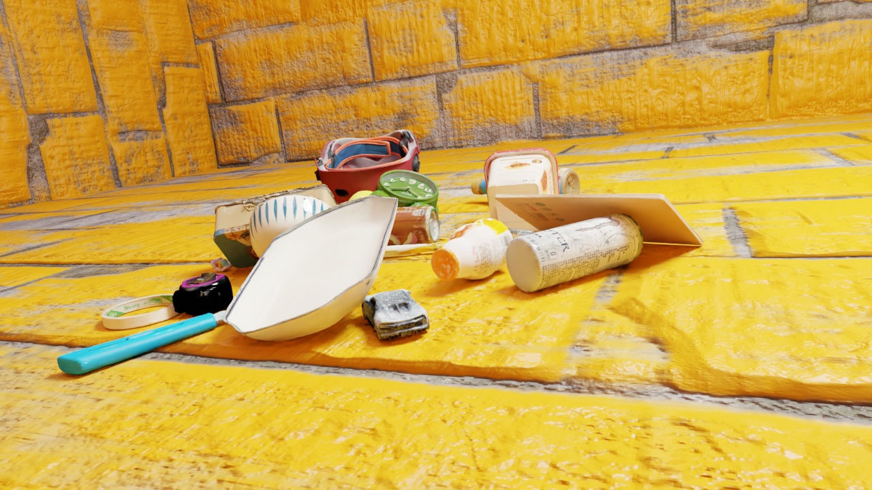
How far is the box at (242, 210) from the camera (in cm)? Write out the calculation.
Opposite edges: (226, 259), (325, 185)
Real size ≈ 17.3 cm
Apparent size = √((325 - 226)² + (259 - 185)²) = 124 px
Focal length ≈ 630 px
Depth = focal length × real size / apparent size = 630 × 17.3 / 124 = 87.9 cm
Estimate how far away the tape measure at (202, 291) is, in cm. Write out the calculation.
Opposite edges: (172, 296), (232, 295)
Real size ≈ 6.8 cm
Apparent size = √((232 - 172)² + (296 - 295)²) = 60 px
Depth = focal length × real size / apparent size = 630 × 6.8 / 60 = 71.4 cm
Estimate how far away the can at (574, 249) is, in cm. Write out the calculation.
Opposite edges: (507, 269), (642, 234)
Real size ≈ 14.7 cm
Apparent size = √((642 - 507)² + (269 - 234)²) = 139 px
Depth = focal length × real size / apparent size = 630 × 14.7 / 139 = 66.6 cm
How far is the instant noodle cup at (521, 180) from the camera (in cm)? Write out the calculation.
Opposite edges: (522, 149), (522, 229)
Real size ≈ 12.3 cm
Apparent size = 229 - 149 = 80 px
Depth = focal length × real size / apparent size = 630 × 12.3 / 80 = 96.9 cm
